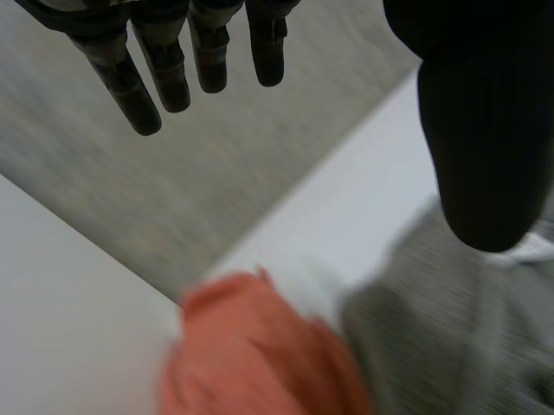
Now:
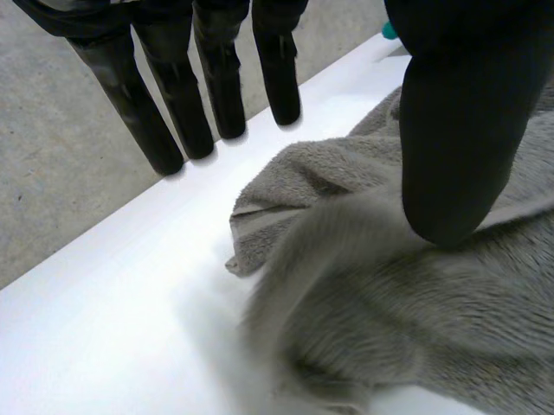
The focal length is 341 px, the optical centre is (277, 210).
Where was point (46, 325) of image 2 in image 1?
[342, 208]
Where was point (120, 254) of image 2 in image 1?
[382, 149]
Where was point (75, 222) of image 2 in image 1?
[309, 138]
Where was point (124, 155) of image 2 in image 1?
[345, 70]
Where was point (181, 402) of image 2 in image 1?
out of view
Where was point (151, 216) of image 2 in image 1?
[394, 117]
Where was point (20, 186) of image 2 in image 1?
[270, 107]
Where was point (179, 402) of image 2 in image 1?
out of view
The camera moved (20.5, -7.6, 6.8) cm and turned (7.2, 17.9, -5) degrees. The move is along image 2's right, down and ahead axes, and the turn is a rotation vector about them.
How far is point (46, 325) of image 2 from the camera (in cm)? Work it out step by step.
Match in image 1: (342, 208)
Lens distortion: small
Without the rotation = (342, 208) rotated by (-7.2, -17.9, 5) degrees = (233, 252)
Shift in x = 233 - 46 = 187 px
Pixels from centre = 233 - 277 = -44 px
Depth = (focal length × move right - pixels from centre × move ahead) / shift = (341 × 20.5 - (-44) × 6.8) / 187 = (6990.5 - (-299.2)) / 187 = 7289.7 / 187 = 39.0 cm
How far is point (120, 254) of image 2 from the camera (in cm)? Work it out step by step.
Match in image 1: (382, 149)
Lens distortion: small
Without the rotation = (382, 149) rotated by (-7.2, -17.9, 5) degrees = (274, 199)
Shift in x = 274 - 120 = 154 px
Pixels from centre = 274 - 277 = -3 px
Depth = (focal length × move right - pixels from centre × move ahead) / shift = (341 × 20.5 - (-3) × 6.8) / 154 = (6990.5 - (-20.4)) / 154 = 7010.9 / 154 = 45.5 cm
